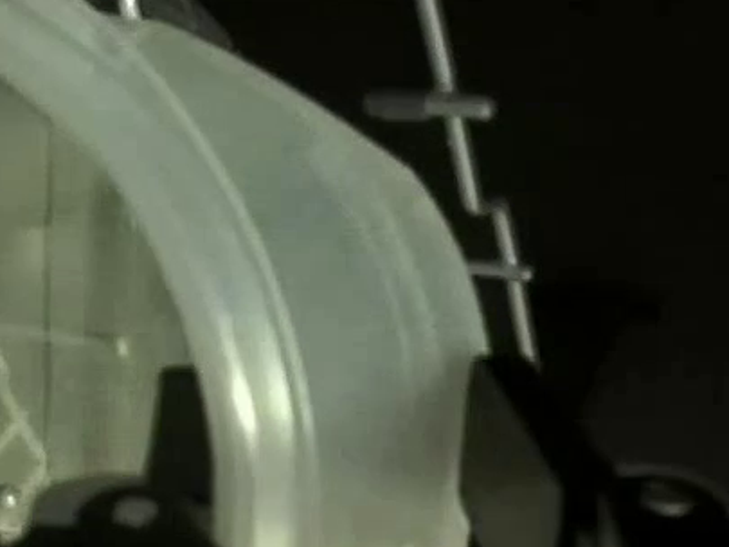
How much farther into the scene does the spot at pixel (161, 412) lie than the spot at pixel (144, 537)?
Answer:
Roughly 1.2 inches
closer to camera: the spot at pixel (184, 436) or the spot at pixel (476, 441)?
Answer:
The spot at pixel (184, 436)
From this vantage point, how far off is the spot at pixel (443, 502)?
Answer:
Roughly 6.8 inches
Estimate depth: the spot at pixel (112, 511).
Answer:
Roughly 4.8 inches
